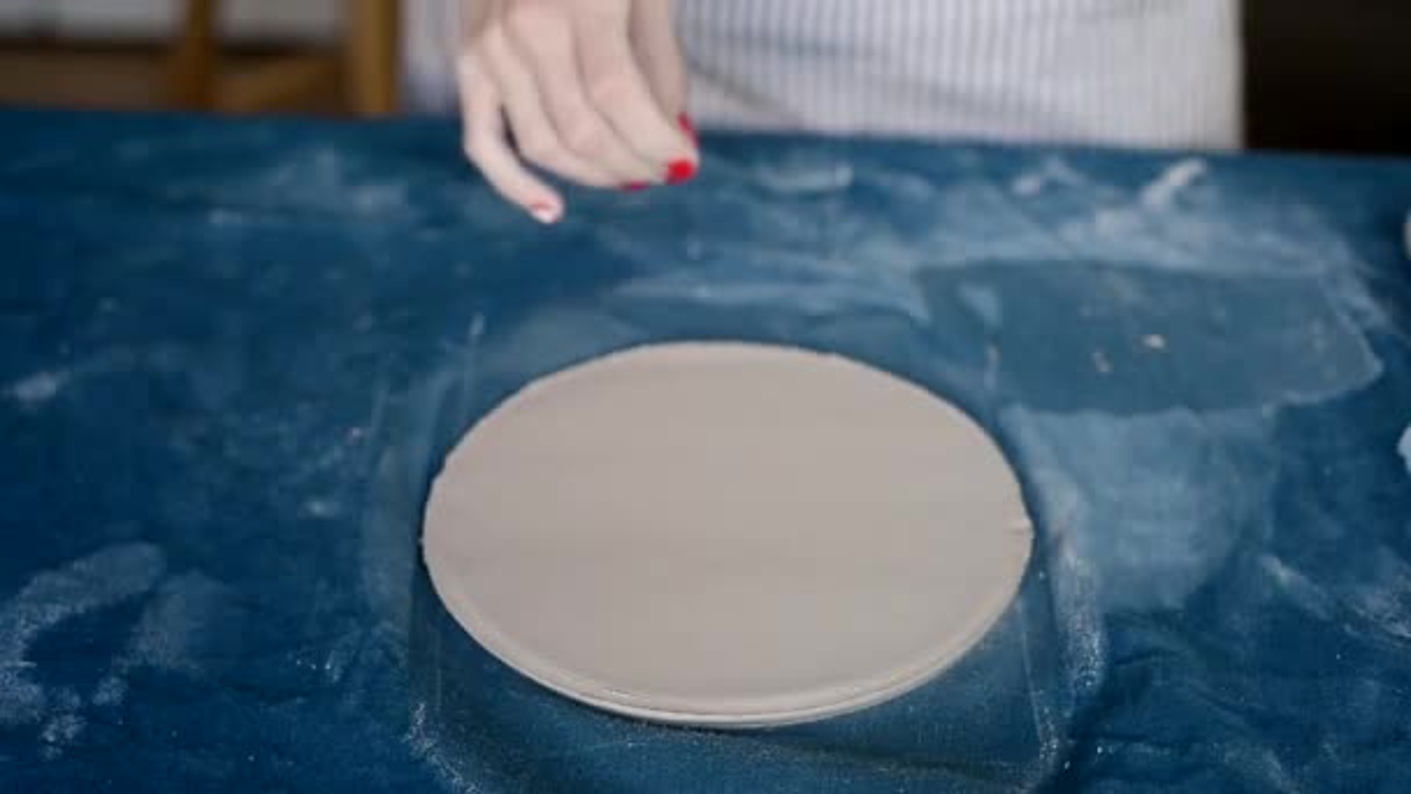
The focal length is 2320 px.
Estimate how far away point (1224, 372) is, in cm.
92.6
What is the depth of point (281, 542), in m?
0.850
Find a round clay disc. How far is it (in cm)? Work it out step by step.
Pixel: (727, 535)
Opposite edges: (425, 530), (1029, 539)
Size in pixels = √((1029 − 425)² + (539 − 530)²) = 604 px
Real size ≈ 22.0 cm
Depth = focal length × real size ÷ size in pixels = 2320 × 22.0 ÷ 604 = 84.5 cm
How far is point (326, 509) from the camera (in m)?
0.863
